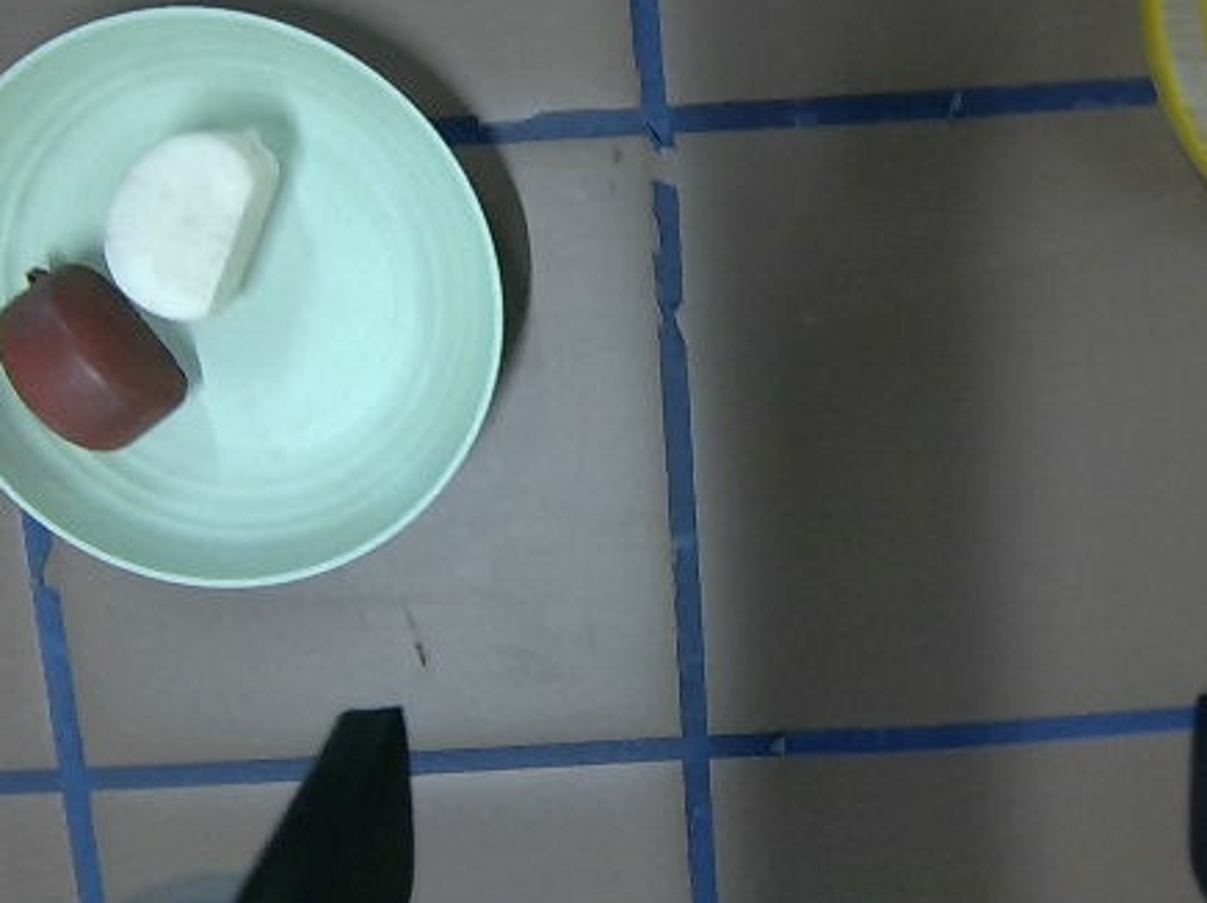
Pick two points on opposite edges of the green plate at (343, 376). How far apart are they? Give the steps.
Actual size: about 19.8 cm
Edges: (53, 530), (360, 68)
Size in pixels = sqrt((360 - 53)^2 + (530 - 68)^2) = 555 px
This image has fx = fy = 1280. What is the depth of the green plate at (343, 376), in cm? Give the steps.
Depth = focal length * actual size / size in pixels = 1280 * 19.8 / 555 = 45.7 cm
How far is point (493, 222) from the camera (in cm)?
46.3
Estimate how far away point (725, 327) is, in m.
0.471
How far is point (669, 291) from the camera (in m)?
0.468
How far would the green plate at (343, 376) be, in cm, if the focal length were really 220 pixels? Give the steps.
Depth = focal length * actual size / size in pixels = 220 * 19.8 / 555 = 7.8 cm
